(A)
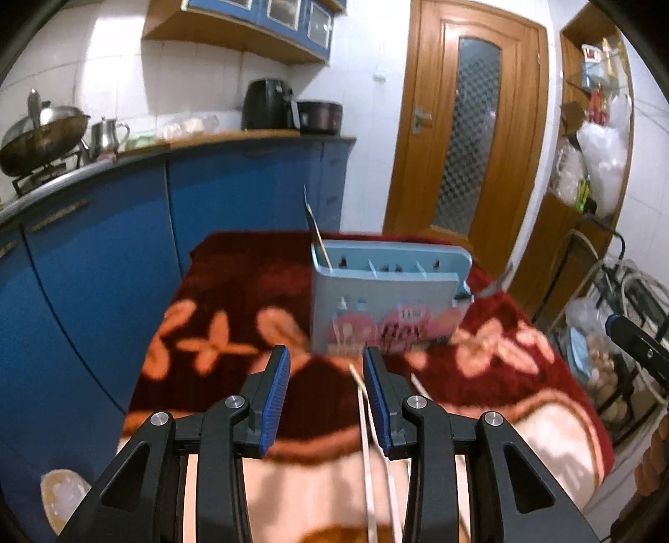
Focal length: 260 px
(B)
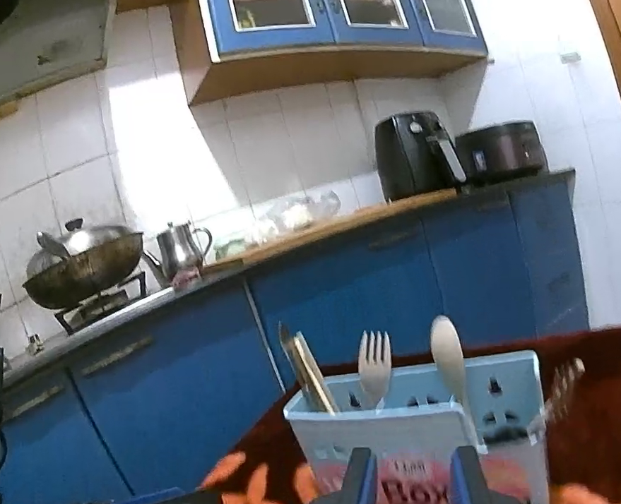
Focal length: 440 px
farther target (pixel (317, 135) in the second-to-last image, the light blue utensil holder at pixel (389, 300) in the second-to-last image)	Pixel (317, 135) in the second-to-last image.
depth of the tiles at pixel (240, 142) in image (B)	1396 millimetres.
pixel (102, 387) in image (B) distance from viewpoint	700 millimetres.
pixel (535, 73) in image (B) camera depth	1399 millimetres.
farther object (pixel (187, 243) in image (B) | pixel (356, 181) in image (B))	Pixel (356, 181) in image (B).
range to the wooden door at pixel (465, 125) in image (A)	1116 millimetres.
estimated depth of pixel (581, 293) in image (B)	1424 millimetres.
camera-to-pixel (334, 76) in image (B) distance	1499 millimetres.
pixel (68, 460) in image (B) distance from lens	649 millimetres.
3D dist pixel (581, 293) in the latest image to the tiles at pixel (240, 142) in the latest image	1357 millimetres.
